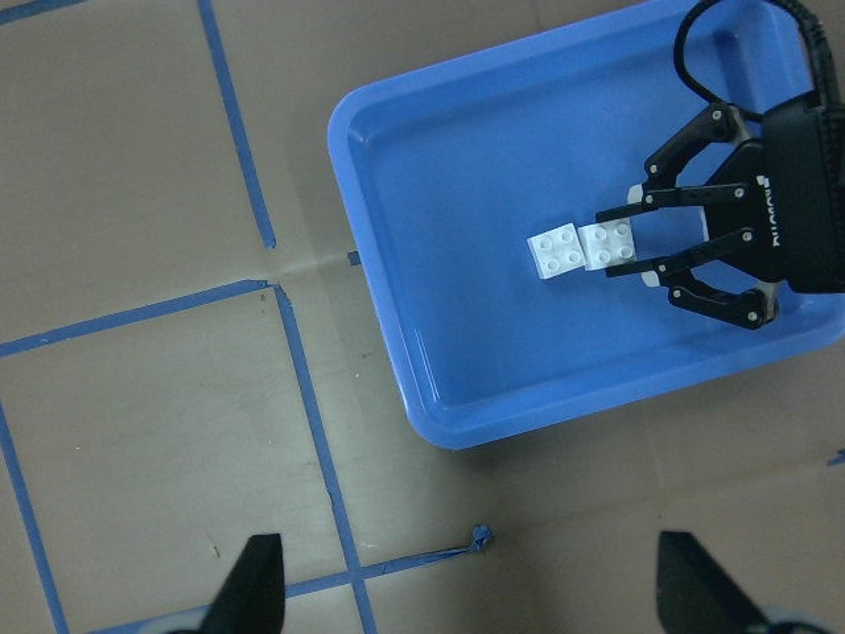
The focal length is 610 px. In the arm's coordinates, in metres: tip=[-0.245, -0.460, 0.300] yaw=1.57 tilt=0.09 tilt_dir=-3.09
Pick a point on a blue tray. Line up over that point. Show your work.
Blue tray: at (468, 155)
Where the gripper would land: (448, 384)
Offset right in the picture: about 0.018 m
Offset up in the picture: about 0.173 m
Picture right, in the arm's axes = (cos(yaw), sin(yaw)) = (cos(1.57), sin(1.57)) = (0.001, 1.000)
Picture up, in the arm's axes = (-sin(yaw), cos(yaw)) = (-1.000, 0.001)
Move = offset right * picture right + offset up * picture up = 0.018 * (0.001, 1.000) + 0.173 * (-1.000, 0.001) = (-0.173, 0.018) m
New position = tip + move = (-0.245, -0.460) + (-0.173, 0.018) = (-0.418, -0.442) m
Length of the move = sqrt((-0.173)^2 + 0.018^2) = 0.174 m
Lined up to begin with (within 0.02 m)? 0.174 >= 0.02, so no
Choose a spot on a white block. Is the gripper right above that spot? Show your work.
White block: at (556, 250)
Where the gripper would land: (448, 384)
Offset right in the picture: about 0.080 m
Offset up in the picture: about 0.099 m
Picture right, in the arm's axes = (cos(yaw), sin(yaw)) = (cos(1.57), sin(1.57)) = (0.001, 1.000)
Picture up, in the arm's axes = (-sin(yaw), cos(yaw)) = (-1.000, 0.001)
Move = offset right * picture right + offset up * picture up = 0.080 * (0.001, 1.000) + 0.099 * (-1.000, 0.001) = (-0.099, 0.080) m
New position = tip + move = (-0.245, -0.460) + (-0.099, 0.080) = (-0.344, -0.380) m
Length of the move = sqrt((-0.099)^2 + 0.080^2) = 0.127 m
Lined up (within 0.02 m)? 0.127 >= 0.02, so no
